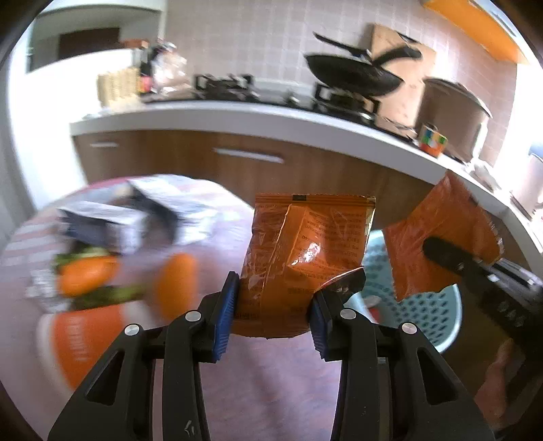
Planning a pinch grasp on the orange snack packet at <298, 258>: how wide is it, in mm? 54 mm wide.
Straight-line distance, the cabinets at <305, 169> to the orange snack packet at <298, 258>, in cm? Estimated: 34.5 cm.
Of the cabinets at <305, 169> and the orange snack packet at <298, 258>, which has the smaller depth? The orange snack packet.
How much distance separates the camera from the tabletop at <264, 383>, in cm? Estimated at 13.9 cm.
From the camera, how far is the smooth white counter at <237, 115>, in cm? I'd estimate 35.6 cm.
